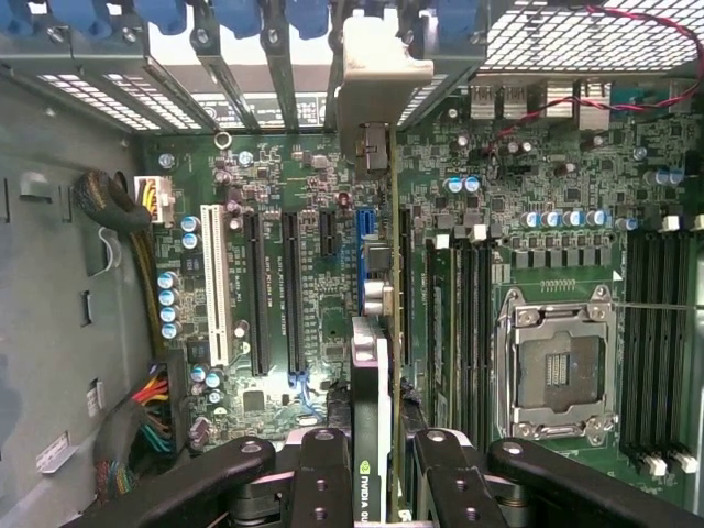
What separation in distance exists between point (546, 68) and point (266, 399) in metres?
0.226

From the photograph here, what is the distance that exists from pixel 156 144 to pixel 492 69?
175 millimetres

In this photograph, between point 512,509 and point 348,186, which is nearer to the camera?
point 512,509

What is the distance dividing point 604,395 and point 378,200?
183 mm

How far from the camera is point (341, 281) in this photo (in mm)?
246

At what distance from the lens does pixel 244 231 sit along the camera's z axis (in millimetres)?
232

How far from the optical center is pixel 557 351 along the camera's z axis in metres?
0.259

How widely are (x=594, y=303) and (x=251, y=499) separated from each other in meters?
0.237

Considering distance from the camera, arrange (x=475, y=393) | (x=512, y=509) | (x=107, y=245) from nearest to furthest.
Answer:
(x=512, y=509) → (x=107, y=245) → (x=475, y=393)

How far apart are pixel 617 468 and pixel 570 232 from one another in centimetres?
15.6

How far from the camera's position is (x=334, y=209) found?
0.791ft

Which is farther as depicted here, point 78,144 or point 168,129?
point 168,129

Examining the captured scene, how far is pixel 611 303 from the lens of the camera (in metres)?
0.258

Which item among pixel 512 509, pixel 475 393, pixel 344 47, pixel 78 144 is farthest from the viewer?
pixel 475 393

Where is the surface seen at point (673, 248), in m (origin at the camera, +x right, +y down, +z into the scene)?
(0.194, -0.013, 0.257)

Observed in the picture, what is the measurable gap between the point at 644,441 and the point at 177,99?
0.322 m

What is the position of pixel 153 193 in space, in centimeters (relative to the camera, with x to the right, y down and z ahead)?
(-9.6, -3.7, 21.0)

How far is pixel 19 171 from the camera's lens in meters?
0.141

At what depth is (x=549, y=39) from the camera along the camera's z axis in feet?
0.552

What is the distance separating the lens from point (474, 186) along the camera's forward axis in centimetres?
23.8

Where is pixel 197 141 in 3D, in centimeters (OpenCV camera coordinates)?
(-8.2, -6.9, 23.1)

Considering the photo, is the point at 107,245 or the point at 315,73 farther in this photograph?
the point at 107,245

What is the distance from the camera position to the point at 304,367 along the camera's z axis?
24.7 centimetres
